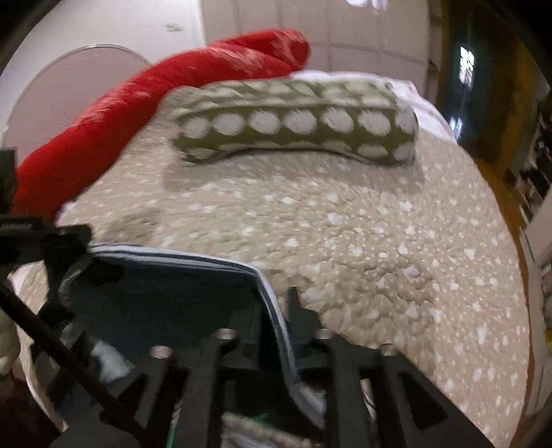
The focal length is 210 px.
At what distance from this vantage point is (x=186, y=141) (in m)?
0.281

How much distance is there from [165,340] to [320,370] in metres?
0.141

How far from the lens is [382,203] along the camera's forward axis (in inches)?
8.97

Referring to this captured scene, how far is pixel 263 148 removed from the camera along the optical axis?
0.307 metres

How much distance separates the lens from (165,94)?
406 mm

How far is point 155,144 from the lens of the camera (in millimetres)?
420

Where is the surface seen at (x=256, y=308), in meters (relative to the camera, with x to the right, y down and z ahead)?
(-0.007, 0.033, 0.094)

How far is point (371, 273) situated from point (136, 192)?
1.205 ft

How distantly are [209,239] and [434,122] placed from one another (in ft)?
2.412

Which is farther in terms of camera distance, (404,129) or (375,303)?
(404,129)

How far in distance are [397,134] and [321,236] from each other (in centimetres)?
17.9

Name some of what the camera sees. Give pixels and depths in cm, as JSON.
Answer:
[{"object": "red bolster", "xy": [155, 97], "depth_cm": 39.1}, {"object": "pants", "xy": [166, 296], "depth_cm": 16.5}]

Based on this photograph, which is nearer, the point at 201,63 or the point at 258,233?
the point at 258,233

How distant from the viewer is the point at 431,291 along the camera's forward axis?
0.486 ft

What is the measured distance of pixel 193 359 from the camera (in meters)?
0.064

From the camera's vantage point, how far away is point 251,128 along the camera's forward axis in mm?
266

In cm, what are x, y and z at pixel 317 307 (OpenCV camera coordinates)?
(3.7, 5.7, 16.3)

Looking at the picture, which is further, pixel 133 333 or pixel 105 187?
pixel 105 187
